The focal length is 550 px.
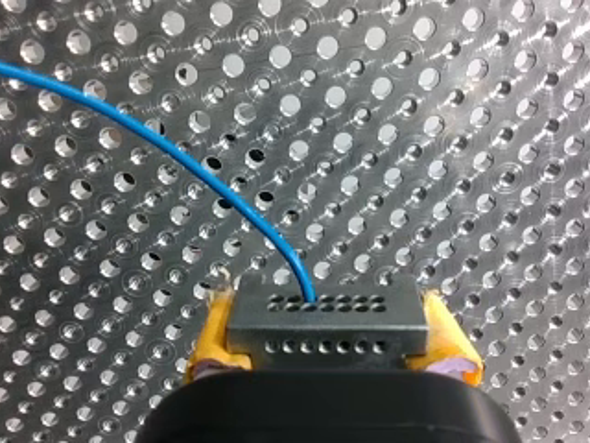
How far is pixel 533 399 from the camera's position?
0.294 metres

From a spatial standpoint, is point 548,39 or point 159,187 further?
point 159,187

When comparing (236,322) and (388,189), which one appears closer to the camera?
(236,322)

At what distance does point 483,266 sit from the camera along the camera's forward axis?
267 millimetres

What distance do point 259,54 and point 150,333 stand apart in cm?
14.8

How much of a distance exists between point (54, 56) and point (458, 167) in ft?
0.589

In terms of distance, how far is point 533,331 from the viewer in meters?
0.279

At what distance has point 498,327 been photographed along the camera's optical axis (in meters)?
0.279

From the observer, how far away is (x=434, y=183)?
0.253 metres

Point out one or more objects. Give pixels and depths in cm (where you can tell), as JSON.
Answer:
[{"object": "dark connector block", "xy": [327, 325], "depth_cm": 11.1}, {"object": "blue cable", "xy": [159, 139]}]

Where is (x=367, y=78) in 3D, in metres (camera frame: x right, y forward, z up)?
(0.031, 0.237, 0.061)

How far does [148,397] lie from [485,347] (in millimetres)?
180

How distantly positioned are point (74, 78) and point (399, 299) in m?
0.185

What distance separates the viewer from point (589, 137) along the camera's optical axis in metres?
0.244

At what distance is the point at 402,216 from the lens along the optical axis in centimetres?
25.9

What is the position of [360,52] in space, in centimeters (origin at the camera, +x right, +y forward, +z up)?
(2.7, 23.4, 7.1)

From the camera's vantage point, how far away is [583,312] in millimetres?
275

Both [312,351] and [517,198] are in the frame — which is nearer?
[312,351]
